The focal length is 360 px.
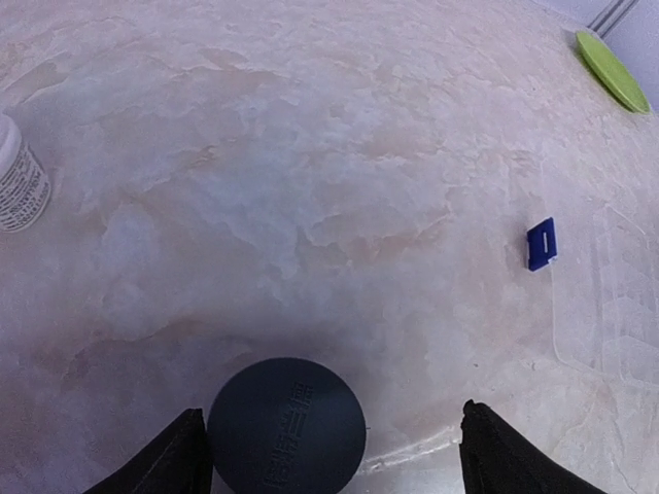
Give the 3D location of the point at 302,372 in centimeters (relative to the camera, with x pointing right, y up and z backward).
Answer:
(-0.9, -3.9, -10.9)

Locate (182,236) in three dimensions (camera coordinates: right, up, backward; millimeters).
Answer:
(-59, 5, -136)

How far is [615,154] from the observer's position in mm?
271

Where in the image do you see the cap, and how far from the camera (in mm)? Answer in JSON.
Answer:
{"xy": [286, 422], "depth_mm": 102}

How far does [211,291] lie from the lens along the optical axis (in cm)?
13.2

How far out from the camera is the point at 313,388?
4.25 inches

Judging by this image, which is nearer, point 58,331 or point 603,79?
point 58,331

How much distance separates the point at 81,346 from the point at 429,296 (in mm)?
144

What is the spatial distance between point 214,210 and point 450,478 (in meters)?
0.149

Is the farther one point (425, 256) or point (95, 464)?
point (425, 256)

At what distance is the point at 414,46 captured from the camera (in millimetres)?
230

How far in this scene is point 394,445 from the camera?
126 millimetres

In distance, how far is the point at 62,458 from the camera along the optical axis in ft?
0.298

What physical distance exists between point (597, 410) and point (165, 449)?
0.217 meters

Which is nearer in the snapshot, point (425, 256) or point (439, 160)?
point (425, 256)

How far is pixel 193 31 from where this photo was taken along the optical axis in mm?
183

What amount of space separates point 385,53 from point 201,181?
153mm

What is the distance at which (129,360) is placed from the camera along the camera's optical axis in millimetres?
113
